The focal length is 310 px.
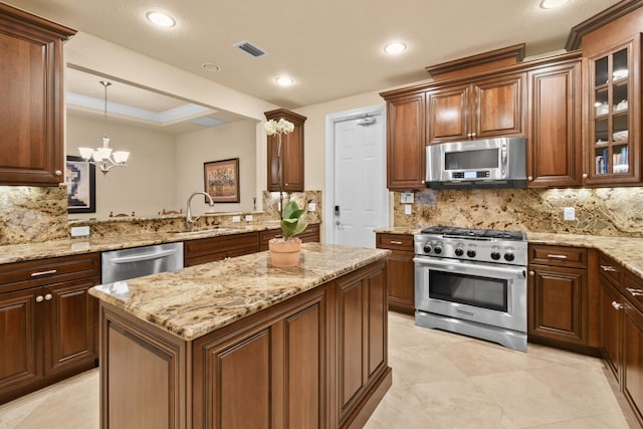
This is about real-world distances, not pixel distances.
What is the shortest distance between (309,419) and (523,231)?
290cm

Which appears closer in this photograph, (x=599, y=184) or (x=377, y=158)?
(x=599, y=184)

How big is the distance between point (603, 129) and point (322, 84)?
113 inches

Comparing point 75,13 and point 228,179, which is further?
point 228,179

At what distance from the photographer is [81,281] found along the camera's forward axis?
7.34 feet

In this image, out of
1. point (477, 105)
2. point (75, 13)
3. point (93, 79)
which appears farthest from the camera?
point (93, 79)

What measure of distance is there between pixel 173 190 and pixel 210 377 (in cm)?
669

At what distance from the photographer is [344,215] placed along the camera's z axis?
14.9 feet

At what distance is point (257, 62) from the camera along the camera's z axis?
132 inches

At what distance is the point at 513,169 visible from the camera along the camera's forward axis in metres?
2.91

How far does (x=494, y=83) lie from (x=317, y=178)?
2540 millimetres

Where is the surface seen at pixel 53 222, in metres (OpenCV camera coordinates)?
(-2.25, 0.07, 2.61)

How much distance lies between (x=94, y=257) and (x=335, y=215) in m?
2.99

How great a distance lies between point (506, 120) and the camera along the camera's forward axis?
9.74 ft

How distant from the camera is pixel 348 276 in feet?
5.32

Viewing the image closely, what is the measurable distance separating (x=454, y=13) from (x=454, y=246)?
6.48ft

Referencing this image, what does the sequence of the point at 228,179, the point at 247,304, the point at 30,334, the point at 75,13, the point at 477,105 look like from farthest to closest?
the point at 228,179, the point at 477,105, the point at 75,13, the point at 30,334, the point at 247,304

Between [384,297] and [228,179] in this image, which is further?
[228,179]

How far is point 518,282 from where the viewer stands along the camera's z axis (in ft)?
8.69

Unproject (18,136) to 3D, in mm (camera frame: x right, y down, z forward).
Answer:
(-2098, -543, 2145)

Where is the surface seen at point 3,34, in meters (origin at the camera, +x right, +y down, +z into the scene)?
(-2.13, -1.20, 2.07)

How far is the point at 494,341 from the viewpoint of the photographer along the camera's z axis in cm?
275

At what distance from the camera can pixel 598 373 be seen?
2270mm
